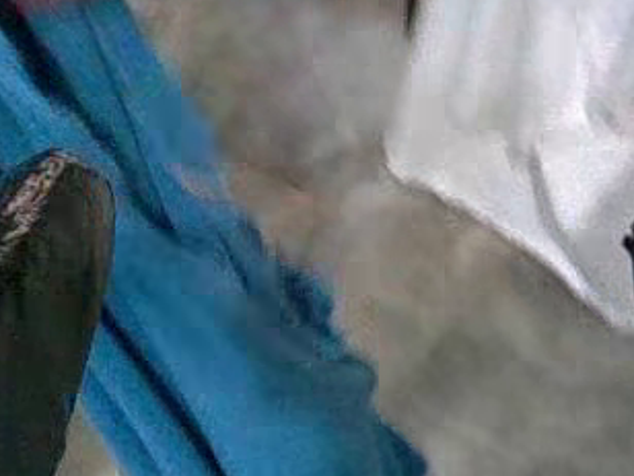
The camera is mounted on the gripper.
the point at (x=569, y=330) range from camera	103.8 cm.
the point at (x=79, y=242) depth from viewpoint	8.8 cm.
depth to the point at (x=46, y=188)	8.5 cm.
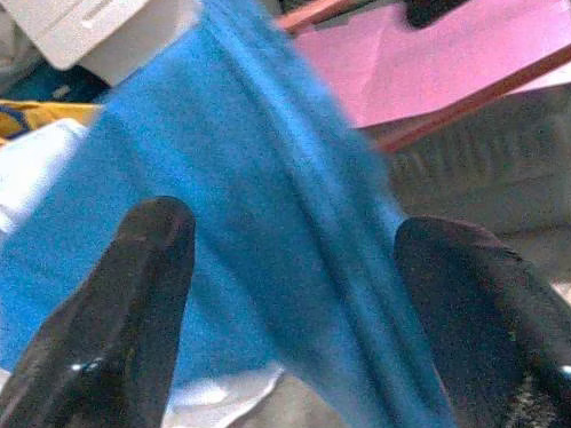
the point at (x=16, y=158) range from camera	62.7 cm.
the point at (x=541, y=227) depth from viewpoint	97.1 cm.
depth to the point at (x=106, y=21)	98.9 cm.
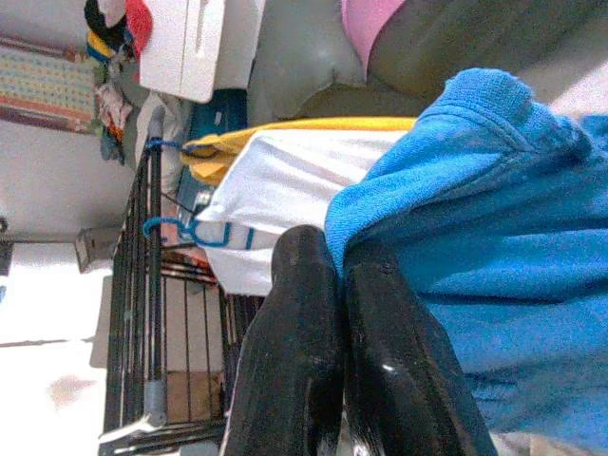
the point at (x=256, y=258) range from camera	71.6 cm.
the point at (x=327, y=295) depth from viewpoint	6.9 cm.
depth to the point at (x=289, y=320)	6.3 cm.
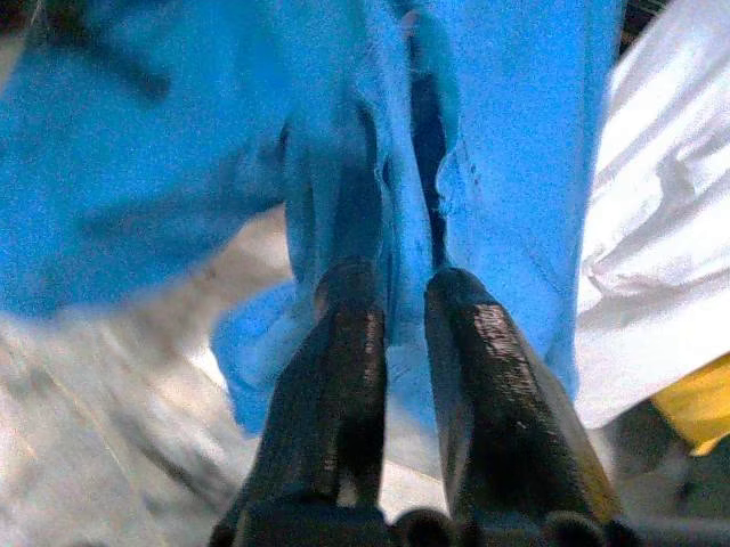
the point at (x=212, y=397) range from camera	84.0 cm.
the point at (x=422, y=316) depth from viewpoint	10.2 cm.
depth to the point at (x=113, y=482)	73.8 cm.
